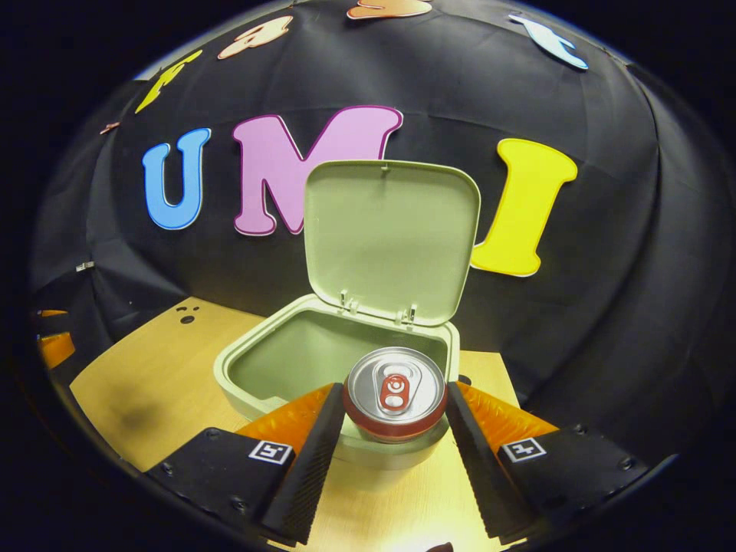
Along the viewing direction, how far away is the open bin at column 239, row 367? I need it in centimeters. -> Along the camera's viewing axis, the open bin at column 239, row 367 is 19.6 cm out.
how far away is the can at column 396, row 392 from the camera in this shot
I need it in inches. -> The camera is separated from the can at column 396, row 392 by 4.5 in.
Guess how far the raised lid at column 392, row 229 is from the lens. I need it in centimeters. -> The raised lid at column 392, row 229 is at a depth of 25.1 cm.
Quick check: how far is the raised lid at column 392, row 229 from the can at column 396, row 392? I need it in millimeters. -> The raised lid at column 392, row 229 and the can at column 396, row 392 are 185 mm apart.
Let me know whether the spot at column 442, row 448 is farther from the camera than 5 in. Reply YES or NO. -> YES
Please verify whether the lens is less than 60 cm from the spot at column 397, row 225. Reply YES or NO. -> YES
